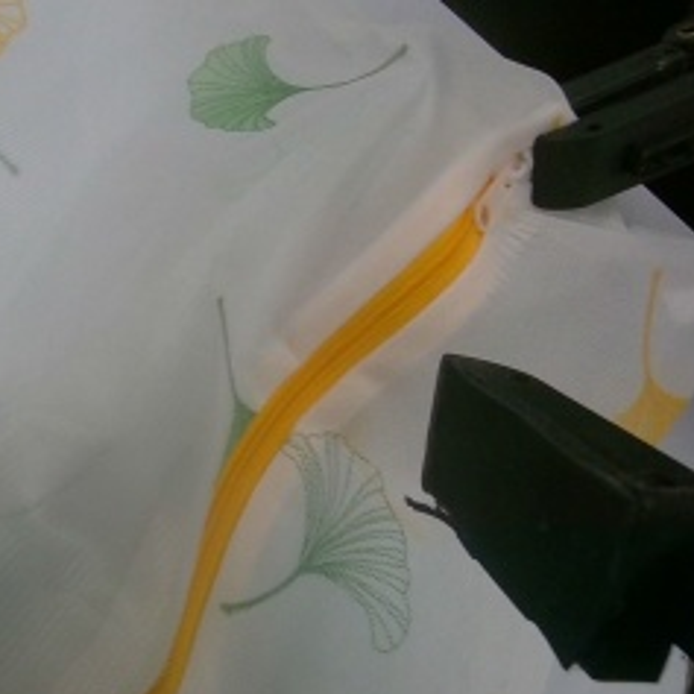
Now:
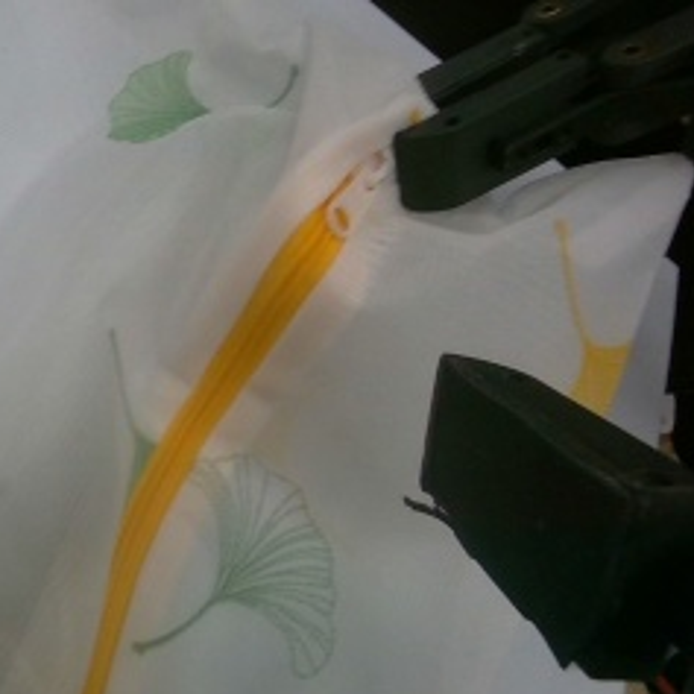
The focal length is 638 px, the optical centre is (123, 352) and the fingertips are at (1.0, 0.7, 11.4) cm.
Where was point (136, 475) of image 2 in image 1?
[233, 442]
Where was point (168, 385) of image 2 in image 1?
[277, 355]
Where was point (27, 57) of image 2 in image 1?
[108, 32]
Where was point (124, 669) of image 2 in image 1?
[212, 628]
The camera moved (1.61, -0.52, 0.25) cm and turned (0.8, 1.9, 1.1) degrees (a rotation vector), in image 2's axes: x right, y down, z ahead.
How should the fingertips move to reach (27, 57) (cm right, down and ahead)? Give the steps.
Match in image 1: (108, 32)
Lens distortion: small
Without the rotation = (108, 32) rotated by (-0.8, -1.9, -1.1) degrees = (81, 43)
Shift in x = 81 − 27 = 54 px
Pixels from centre = 81 − 123 = -42 px
Depth = (focal length × move right − pixels from centre × move ahead) / shift = (638 × 1.61 − (-42) × 0.25) / 54 = (1027.18 − (-10.5)) / 54 = 1037.68 / 54 = 19.2 cm
Right of the camera = (x − centre x) × depth / focal length = (27 − 123) × 19.2 / 638 = -2.9 cm
Down from the camera = (y − centre y) × depth / focal length = (57 − 352) × 19.2 / 638 = -8.9 cm
Offset = (right, down, depth) − fingertips = (-2.9, -8.9, 19.2) − (1.0, 0.7, 11.4) = (-3.9, -9.6, 7.8) cm
Between the fingers? no
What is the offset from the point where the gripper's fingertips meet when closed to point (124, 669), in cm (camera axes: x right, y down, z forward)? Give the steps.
Match in image 1: (212, 628)
Lens distortion: small
Without the rotation = (212, 628) rotated by (-0.8, -1.9, -1.1) degrees = (196, 636)
Shift in x = 196 − 124 = 72 px
Pixels from centre = 196 − 123 = 73 px
Depth = (focal length × move right − pixels from centre × move ahead) / shift = (638 × 1.61 − 73 × 0.25) / 72 = (1027.18 − 18.25) / 72 = 1008.93 / 72 = 14.0 cm
Right of the camera = (x − centre x) × depth / focal length = (124 − 123) × 14.0 / 638 = 0.0 cm
Down from the camera = (y − centre y) × depth / focal length = (669 − 352) × 14.0 / 638 = 7.0 cm
Offset = (right, down, depth) − fingertips = (0.0, 7.0, 14.0) − (1.0, 0.7, 11.4) = (-1.0, 6.3, 2.6) cm
Between the fingers? no
